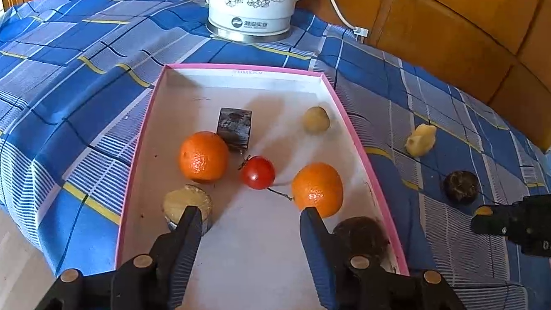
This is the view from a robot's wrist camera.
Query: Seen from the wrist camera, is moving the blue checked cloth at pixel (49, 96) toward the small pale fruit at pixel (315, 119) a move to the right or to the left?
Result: right
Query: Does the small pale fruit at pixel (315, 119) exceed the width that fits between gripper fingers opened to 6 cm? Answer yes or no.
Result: no
